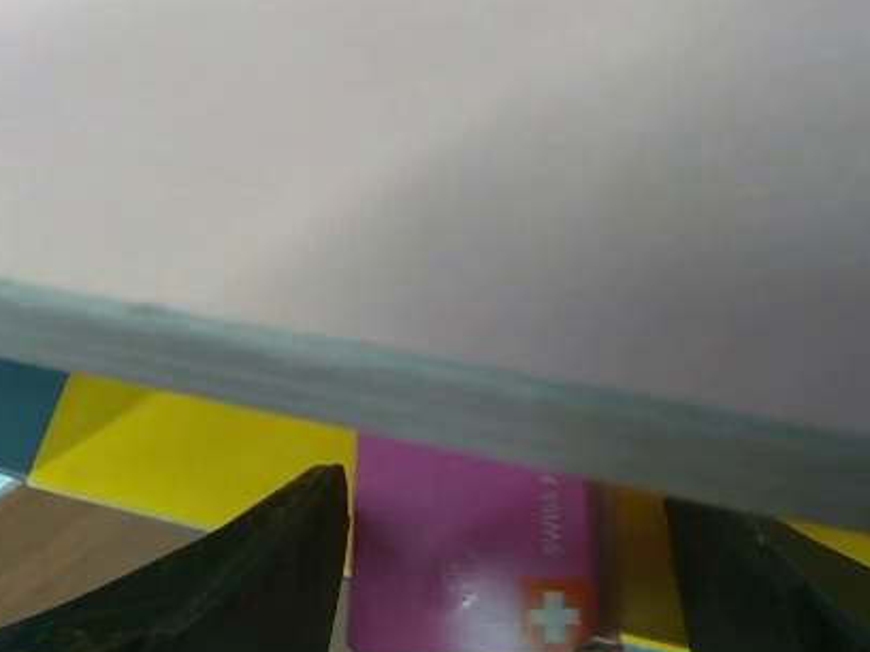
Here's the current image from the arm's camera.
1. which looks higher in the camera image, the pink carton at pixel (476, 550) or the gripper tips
In the camera image, the gripper tips appear higher than the pink carton at pixel (476, 550).
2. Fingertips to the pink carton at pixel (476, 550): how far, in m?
0.026 meters in a straight line.
